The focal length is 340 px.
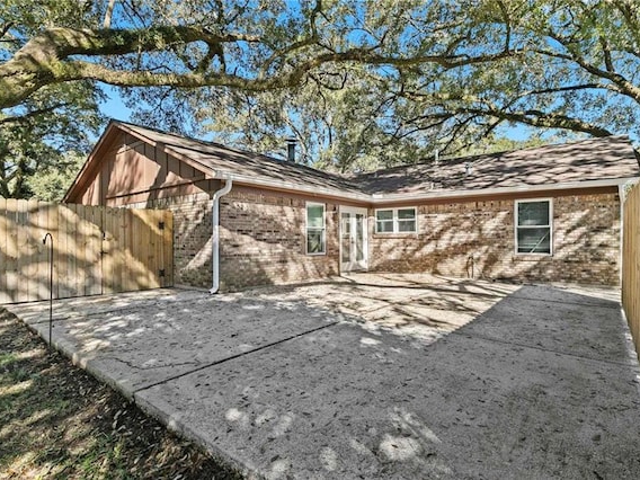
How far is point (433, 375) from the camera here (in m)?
3.16

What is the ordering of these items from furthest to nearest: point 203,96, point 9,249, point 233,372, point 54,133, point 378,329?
point 54,133 > point 203,96 > point 9,249 > point 378,329 > point 233,372

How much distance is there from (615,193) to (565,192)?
102 centimetres

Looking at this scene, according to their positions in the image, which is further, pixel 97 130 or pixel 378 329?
pixel 97 130

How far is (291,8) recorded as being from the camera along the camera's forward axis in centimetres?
837

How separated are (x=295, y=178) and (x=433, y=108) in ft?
31.5

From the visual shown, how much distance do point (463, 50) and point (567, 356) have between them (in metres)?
10.4

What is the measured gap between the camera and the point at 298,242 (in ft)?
31.6

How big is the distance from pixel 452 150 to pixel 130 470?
20.6 m

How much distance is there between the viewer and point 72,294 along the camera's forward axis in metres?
7.27

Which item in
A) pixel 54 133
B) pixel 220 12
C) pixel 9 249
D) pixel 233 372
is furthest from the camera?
pixel 54 133

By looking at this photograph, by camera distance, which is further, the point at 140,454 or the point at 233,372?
the point at 233,372

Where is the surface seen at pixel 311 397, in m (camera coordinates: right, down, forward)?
(-0.06, 1.26, 2.76)

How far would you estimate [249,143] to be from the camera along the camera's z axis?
848 inches

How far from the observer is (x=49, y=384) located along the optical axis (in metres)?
3.24

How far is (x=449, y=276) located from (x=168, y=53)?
32.5 feet

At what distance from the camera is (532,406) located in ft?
8.52

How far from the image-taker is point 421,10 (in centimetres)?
971

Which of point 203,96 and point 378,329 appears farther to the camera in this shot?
point 203,96

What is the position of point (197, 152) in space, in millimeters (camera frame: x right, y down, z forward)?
(-3030, -2170, 8641)

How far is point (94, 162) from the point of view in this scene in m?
11.4

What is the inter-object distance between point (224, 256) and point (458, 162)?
9.95 metres

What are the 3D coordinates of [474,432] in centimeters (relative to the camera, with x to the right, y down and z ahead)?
(103, 128, 226)
